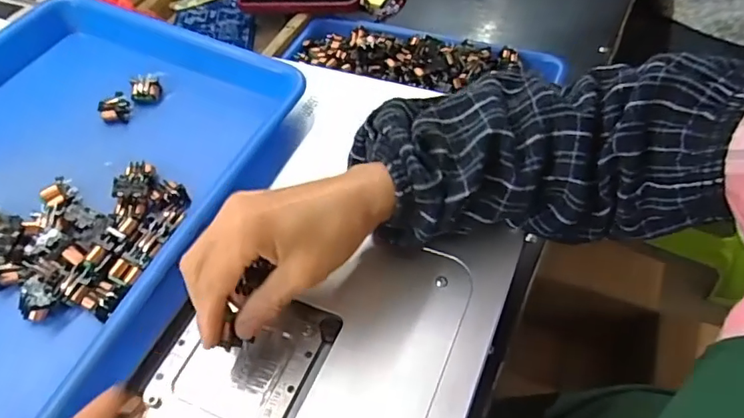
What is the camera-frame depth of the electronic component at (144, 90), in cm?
42.3
